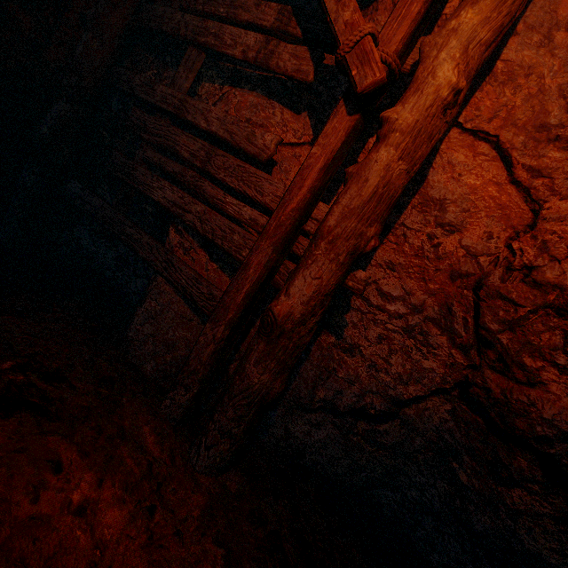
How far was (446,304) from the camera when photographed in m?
2.30

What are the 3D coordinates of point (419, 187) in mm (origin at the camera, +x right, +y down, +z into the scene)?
(1107, -787, 2322)

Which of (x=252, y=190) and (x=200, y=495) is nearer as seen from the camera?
(x=200, y=495)

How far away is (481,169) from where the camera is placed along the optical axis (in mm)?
2111

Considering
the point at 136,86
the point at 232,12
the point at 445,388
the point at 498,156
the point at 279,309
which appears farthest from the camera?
the point at 136,86

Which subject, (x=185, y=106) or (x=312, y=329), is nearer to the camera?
(x=312, y=329)

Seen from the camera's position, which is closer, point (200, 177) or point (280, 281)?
point (280, 281)

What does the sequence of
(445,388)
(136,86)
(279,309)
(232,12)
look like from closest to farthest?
(279,309)
(445,388)
(232,12)
(136,86)

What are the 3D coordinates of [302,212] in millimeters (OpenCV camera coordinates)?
(129, -506, 2012)

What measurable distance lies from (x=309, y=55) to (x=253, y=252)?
1651mm

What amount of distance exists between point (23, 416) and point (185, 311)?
4.13 feet

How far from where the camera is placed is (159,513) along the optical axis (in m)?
1.65

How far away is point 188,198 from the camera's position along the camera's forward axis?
261 centimetres

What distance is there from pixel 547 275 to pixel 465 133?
118 centimetres

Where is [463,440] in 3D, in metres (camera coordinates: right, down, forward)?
(1.49, 1.30, 2.36)

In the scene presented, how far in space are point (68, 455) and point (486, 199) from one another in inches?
124

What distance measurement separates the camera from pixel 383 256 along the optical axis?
2471 millimetres

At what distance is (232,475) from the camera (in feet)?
6.96

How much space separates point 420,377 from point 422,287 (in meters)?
0.77

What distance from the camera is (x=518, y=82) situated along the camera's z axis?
2021 millimetres

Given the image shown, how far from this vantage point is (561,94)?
1.96m

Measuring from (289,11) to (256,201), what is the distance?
63.1 inches

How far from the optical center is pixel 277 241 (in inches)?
79.5
